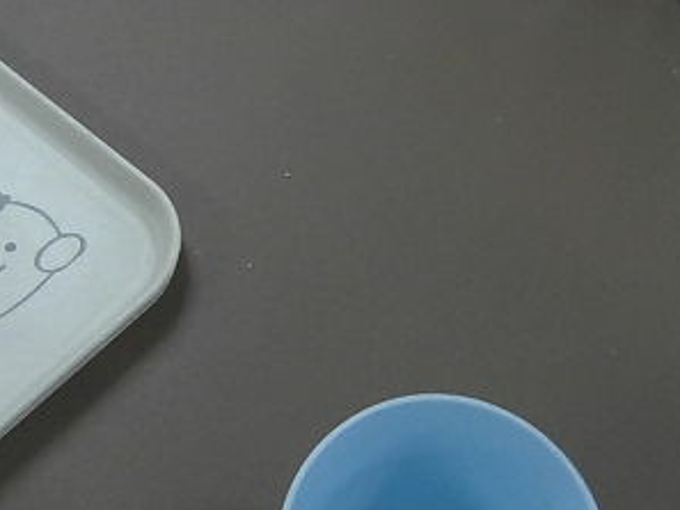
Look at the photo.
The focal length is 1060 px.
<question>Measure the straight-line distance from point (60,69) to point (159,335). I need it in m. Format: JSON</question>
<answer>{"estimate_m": 0.126}</answer>
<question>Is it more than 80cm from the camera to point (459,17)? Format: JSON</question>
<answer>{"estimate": false}</answer>
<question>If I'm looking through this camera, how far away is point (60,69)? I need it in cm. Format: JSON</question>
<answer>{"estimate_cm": 42.1}</answer>
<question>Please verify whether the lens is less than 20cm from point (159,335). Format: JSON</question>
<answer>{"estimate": false}</answer>
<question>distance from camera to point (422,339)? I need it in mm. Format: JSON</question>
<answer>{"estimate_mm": 370}</answer>
